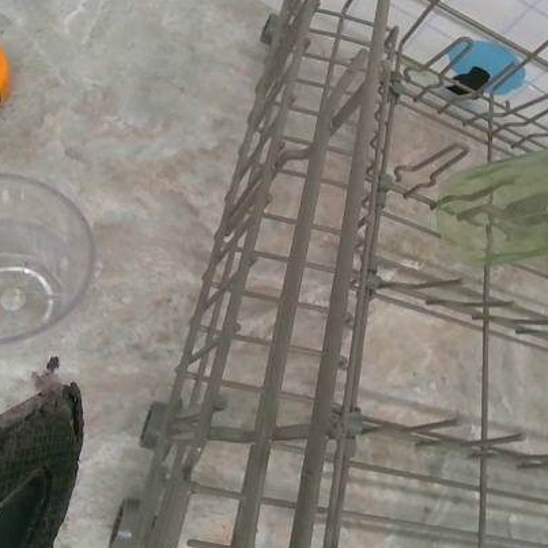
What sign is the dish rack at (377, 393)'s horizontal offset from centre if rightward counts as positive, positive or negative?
Positive
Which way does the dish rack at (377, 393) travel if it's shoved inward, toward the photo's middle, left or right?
Left
